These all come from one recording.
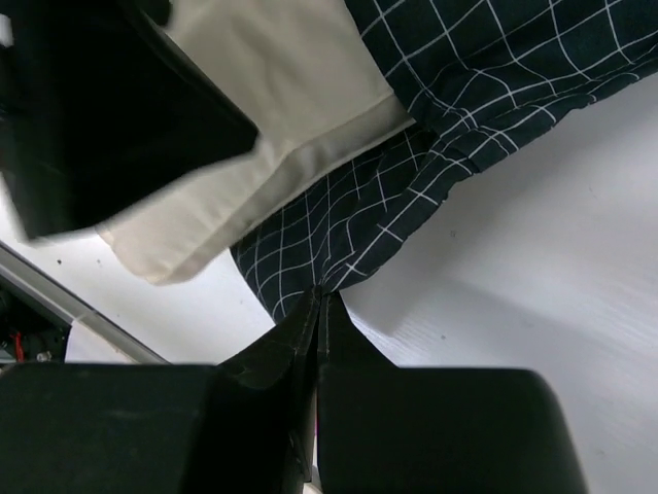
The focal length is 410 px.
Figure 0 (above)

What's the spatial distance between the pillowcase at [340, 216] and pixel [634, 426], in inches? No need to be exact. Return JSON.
{"value_in": 7}
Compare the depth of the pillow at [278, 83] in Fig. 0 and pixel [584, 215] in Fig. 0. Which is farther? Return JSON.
{"value": "pixel [584, 215] in Fig. 0"}
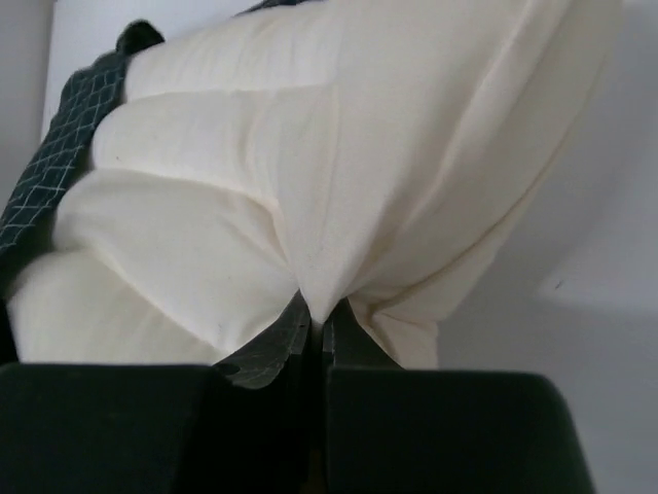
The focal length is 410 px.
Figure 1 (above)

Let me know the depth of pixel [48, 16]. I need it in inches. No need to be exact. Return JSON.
{"value_in": 25}
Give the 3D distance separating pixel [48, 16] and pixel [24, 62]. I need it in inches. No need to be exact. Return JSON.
{"value_in": 3}
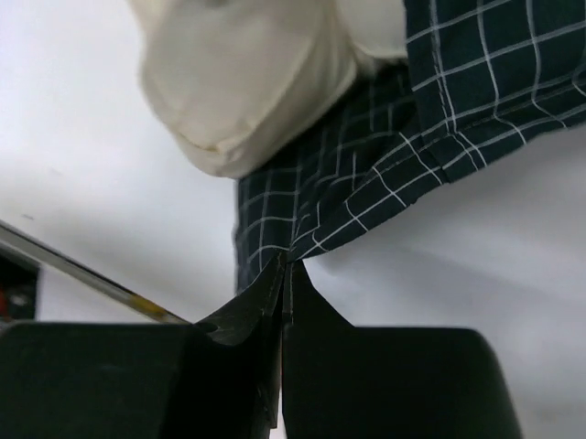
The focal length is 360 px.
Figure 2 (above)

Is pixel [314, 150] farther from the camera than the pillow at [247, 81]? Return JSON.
{"value": true}
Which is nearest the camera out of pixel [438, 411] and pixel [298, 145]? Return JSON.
{"value": "pixel [438, 411]"}
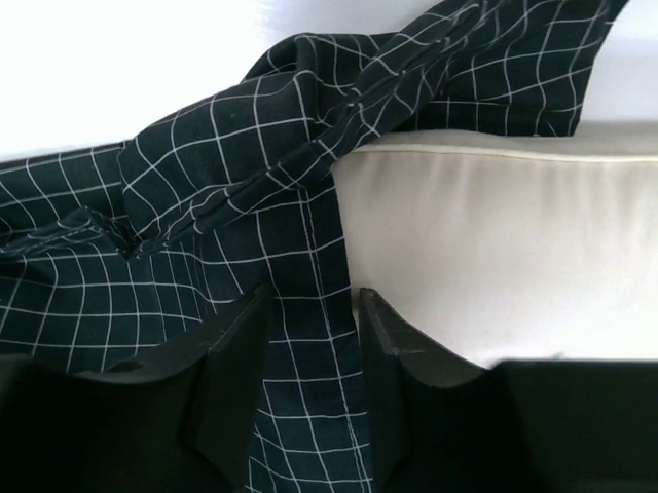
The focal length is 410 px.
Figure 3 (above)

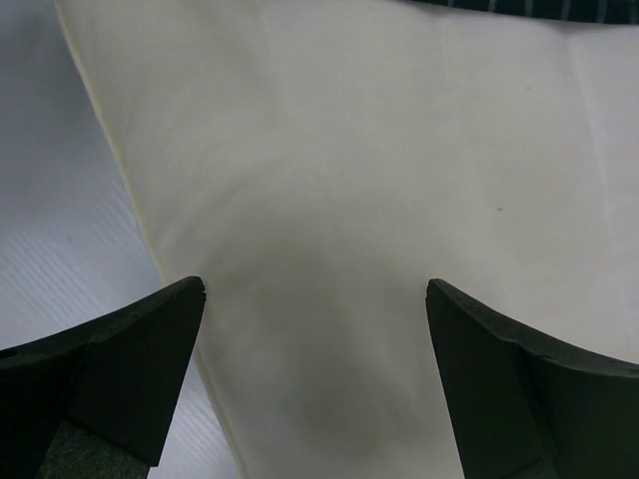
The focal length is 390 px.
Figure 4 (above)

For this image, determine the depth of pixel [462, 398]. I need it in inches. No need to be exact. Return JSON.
{"value_in": 4}
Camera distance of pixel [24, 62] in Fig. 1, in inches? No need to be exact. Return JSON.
{"value_in": 25}
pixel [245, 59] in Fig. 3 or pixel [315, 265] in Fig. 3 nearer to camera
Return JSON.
{"value": "pixel [315, 265] in Fig. 3"}
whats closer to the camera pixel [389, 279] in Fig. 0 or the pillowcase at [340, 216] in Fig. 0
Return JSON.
{"value": "pillowcase at [340, 216] in Fig. 0"}
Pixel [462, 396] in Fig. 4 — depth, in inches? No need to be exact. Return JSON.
{"value_in": 4}
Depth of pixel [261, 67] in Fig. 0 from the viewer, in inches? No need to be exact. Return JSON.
{"value_in": 6}
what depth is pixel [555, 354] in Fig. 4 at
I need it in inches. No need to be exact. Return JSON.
{"value_in": 3}
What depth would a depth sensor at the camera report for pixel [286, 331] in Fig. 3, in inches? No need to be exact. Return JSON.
{"value_in": 6}
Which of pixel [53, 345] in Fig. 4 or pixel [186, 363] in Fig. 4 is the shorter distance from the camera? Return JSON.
{"value": "pixel [53, 345] in Fig. 4"}
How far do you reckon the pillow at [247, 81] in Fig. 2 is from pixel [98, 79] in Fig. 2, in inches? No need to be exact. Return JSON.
{"value_in": 10}
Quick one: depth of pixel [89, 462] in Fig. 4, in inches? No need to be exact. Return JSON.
{"value_in": 3}
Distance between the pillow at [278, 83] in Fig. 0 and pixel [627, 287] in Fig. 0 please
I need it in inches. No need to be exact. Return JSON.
{"value_in": 8}
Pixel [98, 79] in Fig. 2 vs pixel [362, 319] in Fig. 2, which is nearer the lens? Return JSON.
{"value": "pixel [362, 319] in Fig. 2"}
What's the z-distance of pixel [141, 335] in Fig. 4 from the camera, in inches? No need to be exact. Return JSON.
{"value_in": 4}
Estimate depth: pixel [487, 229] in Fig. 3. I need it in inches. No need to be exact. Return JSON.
{"value_in": 7}
